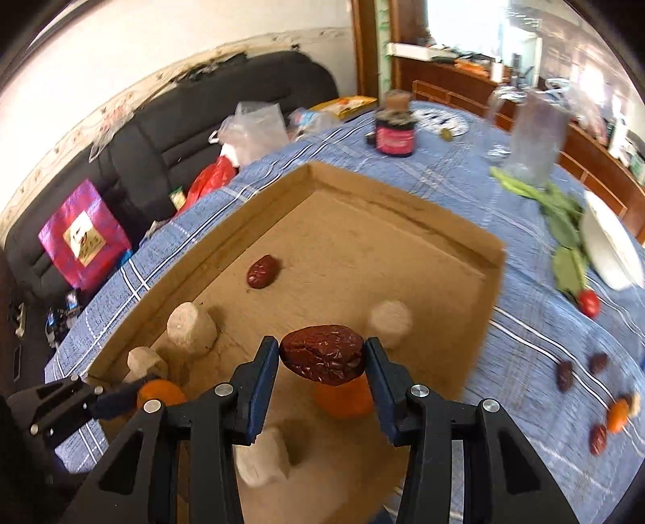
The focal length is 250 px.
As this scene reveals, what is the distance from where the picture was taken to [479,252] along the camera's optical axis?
16.9cm

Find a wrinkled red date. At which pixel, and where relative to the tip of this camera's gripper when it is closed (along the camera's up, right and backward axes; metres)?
(321, 358), offset (0.002, 0.000, 0.026)

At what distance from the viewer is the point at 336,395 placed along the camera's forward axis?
0.121 meters

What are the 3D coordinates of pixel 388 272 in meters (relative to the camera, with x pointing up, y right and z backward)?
(0.004, 0.055, -0.191)

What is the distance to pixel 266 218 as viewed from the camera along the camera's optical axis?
0.226 metres

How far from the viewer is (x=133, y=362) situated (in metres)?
0.140

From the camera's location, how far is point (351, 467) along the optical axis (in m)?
0.115

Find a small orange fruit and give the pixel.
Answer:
[618, 415]

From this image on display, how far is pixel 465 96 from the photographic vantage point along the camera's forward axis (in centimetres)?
59.7

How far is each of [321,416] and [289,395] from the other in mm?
25

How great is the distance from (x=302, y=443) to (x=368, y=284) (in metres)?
0.123

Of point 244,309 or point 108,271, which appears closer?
point 244,309

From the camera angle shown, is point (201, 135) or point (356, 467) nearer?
point (356, 467)

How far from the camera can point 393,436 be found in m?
0.064

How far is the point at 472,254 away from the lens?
0.176 metres

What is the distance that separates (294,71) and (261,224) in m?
1.052

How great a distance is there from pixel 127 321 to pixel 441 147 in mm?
439

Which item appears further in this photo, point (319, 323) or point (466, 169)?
point (466, 169)

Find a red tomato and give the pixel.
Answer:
[589,302]

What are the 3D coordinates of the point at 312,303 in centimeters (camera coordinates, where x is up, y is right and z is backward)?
(-1.9, -0.5, -18.2)
